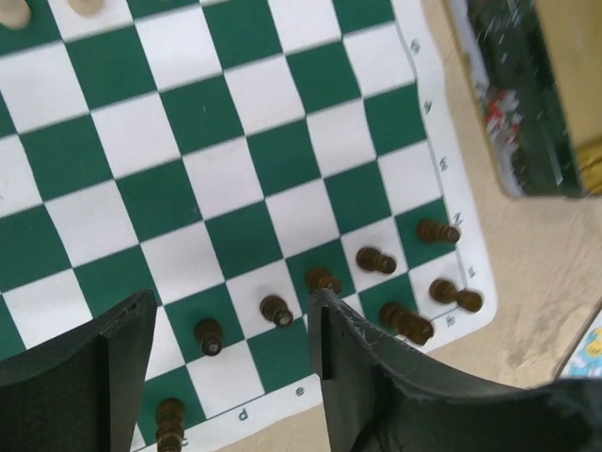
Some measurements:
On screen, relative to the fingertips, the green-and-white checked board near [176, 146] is higher.
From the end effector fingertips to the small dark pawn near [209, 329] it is 8.6 cm.
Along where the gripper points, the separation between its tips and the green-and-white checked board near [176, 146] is 10.0 cm.
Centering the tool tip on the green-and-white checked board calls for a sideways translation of 3.7 cm to the left.
